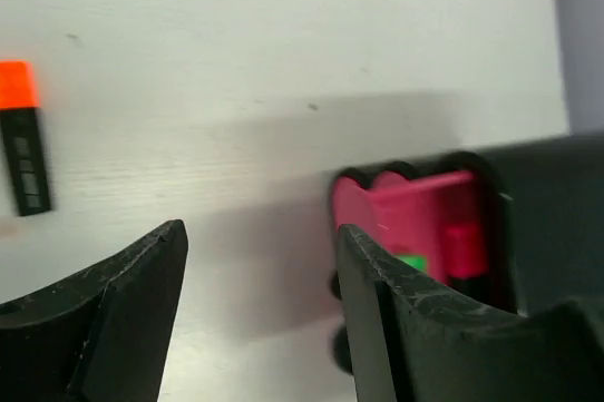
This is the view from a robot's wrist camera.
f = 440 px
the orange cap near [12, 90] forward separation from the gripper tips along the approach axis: 15 cm.
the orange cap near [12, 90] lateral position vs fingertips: 17 cm left.
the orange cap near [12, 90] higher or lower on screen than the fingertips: Higher.
